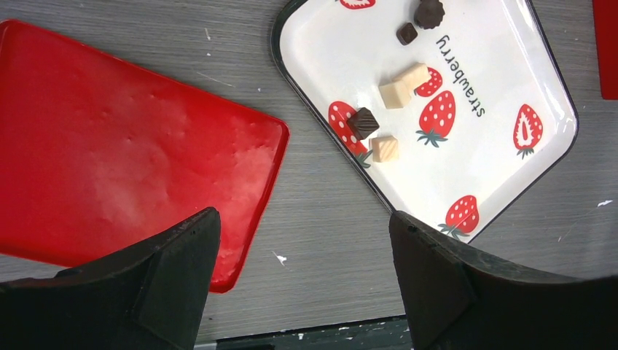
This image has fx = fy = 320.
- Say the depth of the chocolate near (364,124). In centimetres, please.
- Close to 33.1 cm.
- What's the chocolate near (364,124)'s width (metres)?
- Close to 0.027 m.
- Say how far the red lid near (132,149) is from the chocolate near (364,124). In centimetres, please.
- Around 23.0 cm.
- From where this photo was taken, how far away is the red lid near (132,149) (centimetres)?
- Its depth is about 29.7 cm.
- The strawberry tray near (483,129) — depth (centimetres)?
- That's 38.5 cm.
